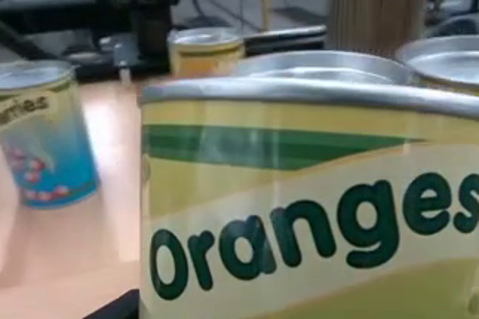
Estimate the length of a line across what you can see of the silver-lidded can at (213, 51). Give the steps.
Actual span ≈ 6.6 cm
Edges: (169, 55), (244, 49)
Span in pixels = sqrt((244 - 169)^2 + (55 - 49)^2) = 75 px
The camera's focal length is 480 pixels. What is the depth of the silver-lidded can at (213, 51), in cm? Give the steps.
Distance = focal length * actual span / span in pixels = 480 * 6.6 / 75 = 42.2 cm
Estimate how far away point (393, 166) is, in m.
0.065
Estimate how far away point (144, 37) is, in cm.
65.9
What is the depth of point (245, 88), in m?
0.066
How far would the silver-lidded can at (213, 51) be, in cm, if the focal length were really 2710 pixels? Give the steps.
Distance = focal length * actual span / span in pixels = 2710 * 6.6 / 75 = 238.5 cm
